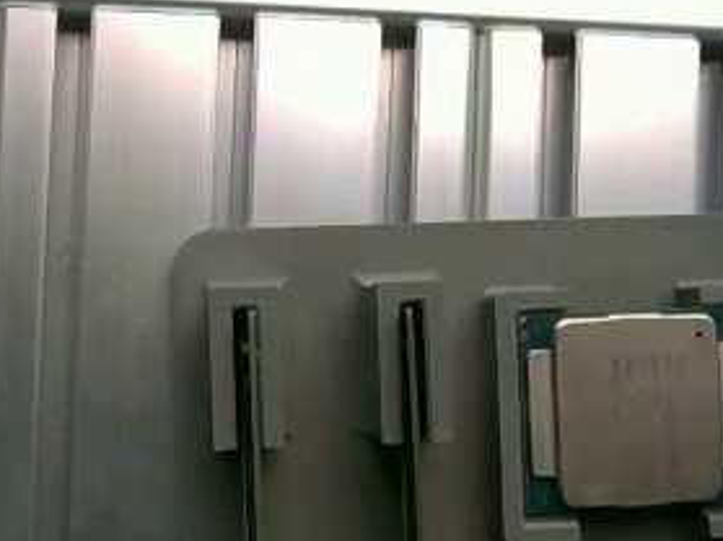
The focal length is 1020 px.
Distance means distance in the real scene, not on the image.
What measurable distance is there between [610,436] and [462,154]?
7.7cm

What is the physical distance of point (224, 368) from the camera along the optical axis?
0.217 metres

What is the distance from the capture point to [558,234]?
0.250 meters

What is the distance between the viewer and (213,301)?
0.219 meters

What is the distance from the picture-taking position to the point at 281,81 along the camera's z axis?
253 mm

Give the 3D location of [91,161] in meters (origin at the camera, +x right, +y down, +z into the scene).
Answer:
(-0.066, -0.027, 0.247)

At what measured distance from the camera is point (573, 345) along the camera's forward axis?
23.3 cm

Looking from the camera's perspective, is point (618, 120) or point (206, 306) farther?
point (618, 120)

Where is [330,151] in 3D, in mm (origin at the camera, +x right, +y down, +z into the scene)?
(-8, -29, 253)

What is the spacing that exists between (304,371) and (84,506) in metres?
0.063

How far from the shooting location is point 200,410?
0.241 metres

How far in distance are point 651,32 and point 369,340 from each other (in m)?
0.108

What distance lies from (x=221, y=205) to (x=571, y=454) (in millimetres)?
101

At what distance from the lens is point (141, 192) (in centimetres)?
24.7

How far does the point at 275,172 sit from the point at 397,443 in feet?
0.237

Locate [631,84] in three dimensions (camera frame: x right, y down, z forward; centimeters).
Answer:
(6.7, -4.6, 26.3)

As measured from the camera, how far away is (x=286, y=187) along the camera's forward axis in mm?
251

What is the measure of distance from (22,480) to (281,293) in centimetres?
7.8

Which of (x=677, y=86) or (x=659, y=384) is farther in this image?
(x=677, y=86)

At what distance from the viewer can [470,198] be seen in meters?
0.256

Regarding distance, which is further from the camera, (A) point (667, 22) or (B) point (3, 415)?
(A) point (667, 22)
